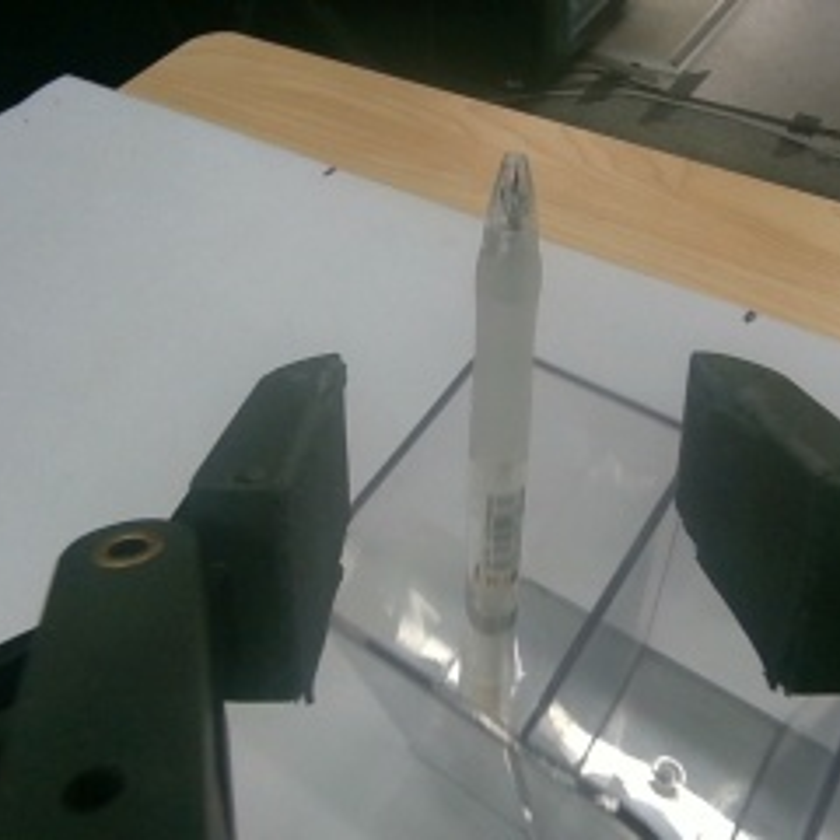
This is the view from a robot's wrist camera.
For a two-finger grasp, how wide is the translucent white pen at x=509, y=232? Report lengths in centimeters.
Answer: 1.0 cm.
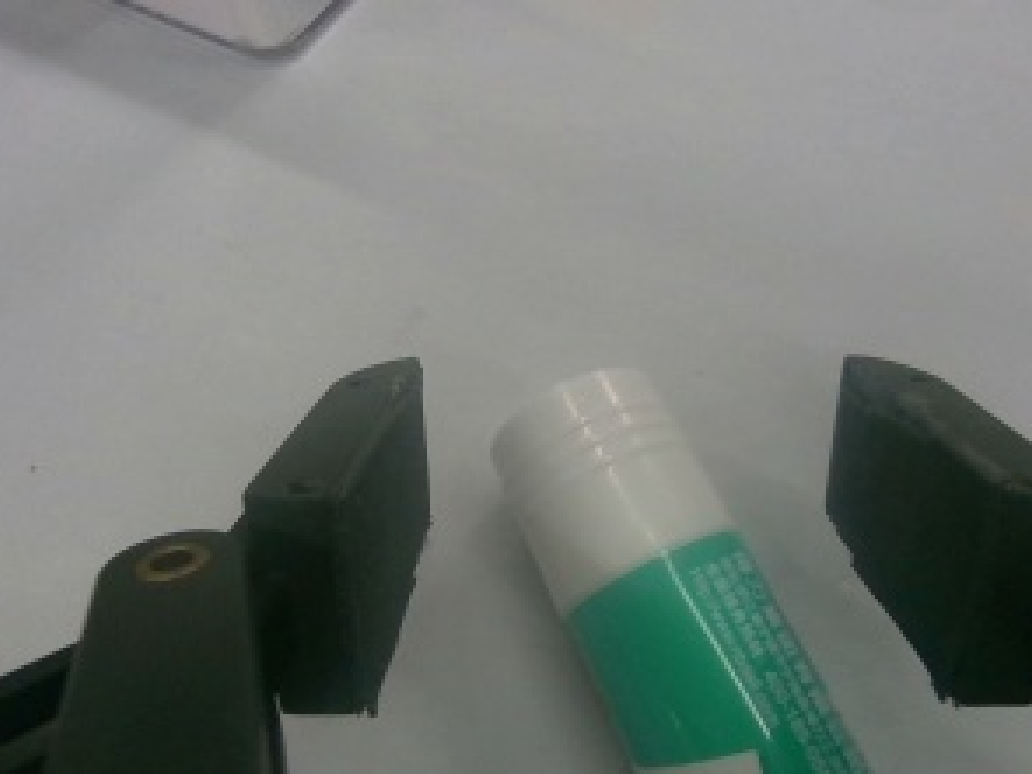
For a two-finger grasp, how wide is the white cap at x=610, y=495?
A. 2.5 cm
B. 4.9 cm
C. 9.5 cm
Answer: A. 2.5 cm
